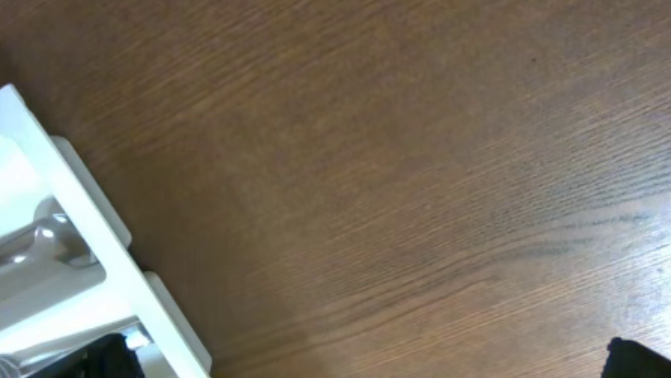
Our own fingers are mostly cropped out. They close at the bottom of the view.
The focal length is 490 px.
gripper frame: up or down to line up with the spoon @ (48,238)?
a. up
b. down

b. down

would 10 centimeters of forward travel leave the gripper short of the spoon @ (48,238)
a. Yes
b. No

a. Yes

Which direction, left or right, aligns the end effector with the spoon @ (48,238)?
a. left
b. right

a. left

